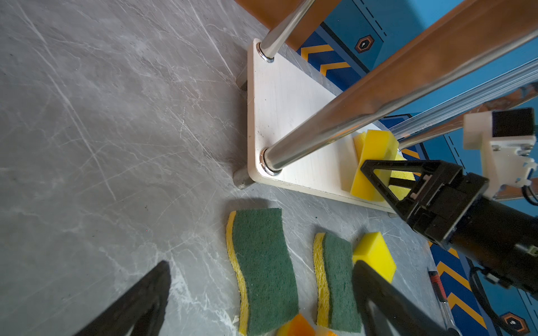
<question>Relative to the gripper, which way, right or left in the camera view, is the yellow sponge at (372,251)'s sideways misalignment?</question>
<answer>right</answer>
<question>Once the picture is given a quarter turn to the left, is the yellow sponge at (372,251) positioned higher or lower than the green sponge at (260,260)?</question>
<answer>higher</answer>
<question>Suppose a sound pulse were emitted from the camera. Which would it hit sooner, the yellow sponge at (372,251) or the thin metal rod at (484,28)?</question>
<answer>the thin metal rod</answer>
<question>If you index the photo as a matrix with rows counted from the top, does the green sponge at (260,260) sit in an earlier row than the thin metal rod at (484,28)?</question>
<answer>no</answer>
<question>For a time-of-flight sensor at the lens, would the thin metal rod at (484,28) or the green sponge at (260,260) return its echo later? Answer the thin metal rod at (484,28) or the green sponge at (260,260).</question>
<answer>the green sponge</answer>
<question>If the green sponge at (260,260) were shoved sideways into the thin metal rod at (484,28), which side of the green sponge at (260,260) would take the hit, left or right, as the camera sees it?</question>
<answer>right</answer>
